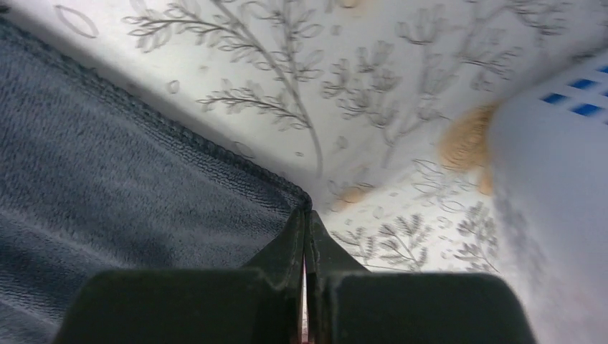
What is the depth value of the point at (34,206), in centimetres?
It's 12.7 centimetres away.
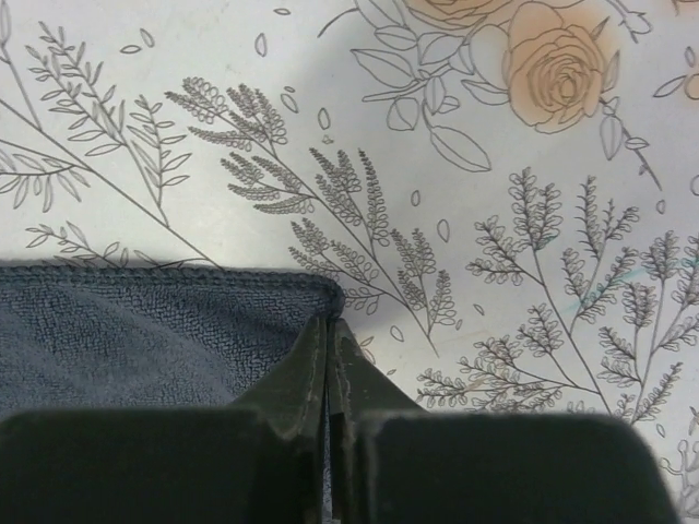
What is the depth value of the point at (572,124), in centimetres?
It's 13.4 centimetres away.
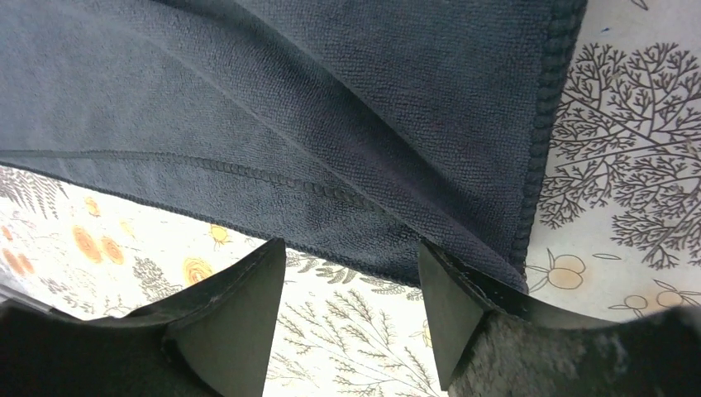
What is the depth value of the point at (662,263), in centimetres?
It's 11.4 centimetres away.
